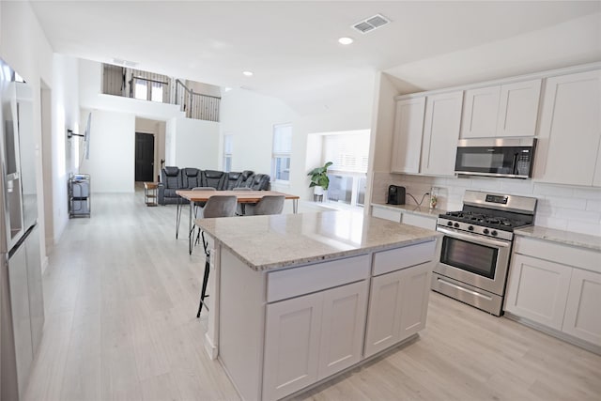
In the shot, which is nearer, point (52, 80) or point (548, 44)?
point (548, 44)

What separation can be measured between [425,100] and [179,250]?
3.80 metres

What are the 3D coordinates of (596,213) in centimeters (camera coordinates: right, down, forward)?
(262, 12, 276)

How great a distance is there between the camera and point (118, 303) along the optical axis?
9.07 feet

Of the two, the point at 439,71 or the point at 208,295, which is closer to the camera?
the point at 208,295

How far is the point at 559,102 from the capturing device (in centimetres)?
276

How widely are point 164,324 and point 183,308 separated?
28cm

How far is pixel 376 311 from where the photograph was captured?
205 centimetres

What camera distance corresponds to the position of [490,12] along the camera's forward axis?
2.37m

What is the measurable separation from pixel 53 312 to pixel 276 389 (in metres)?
2.10

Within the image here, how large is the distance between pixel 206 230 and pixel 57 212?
3893 mm

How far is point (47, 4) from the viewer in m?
2.70

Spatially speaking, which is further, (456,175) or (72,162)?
(72,162)

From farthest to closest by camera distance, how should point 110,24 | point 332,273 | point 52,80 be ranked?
point 52,80
point 110,24
point 332,273

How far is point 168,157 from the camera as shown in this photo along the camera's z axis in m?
10.8

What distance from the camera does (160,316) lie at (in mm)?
2604

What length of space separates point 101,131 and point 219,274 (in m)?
9.80

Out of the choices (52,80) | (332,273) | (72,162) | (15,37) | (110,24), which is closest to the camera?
(332,273)

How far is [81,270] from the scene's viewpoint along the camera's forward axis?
11.4 ft

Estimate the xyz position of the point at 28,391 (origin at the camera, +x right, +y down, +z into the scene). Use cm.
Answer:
(-150, 105, 172)

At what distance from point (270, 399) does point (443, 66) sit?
3513mm

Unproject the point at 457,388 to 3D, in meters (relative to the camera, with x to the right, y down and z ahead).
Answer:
(0.99, 1.18, 1.95)

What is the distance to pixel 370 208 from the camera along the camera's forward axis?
416cm
